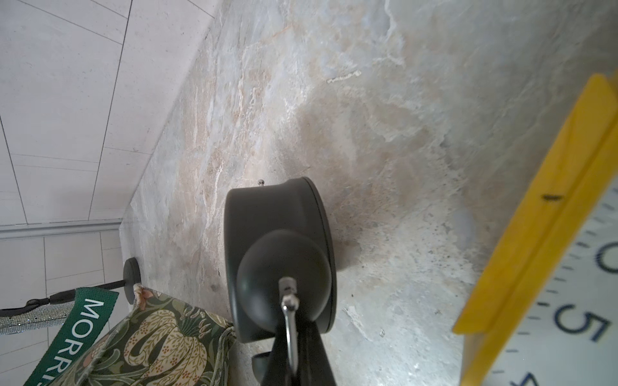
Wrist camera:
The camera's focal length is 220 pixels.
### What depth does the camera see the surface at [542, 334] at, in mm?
77 mm

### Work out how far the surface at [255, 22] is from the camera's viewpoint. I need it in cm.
22 cm

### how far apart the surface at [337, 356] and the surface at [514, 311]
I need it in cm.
13 cm

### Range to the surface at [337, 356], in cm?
17 cm

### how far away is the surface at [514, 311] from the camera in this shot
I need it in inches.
3 in

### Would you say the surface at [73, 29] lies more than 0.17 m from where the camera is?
yes

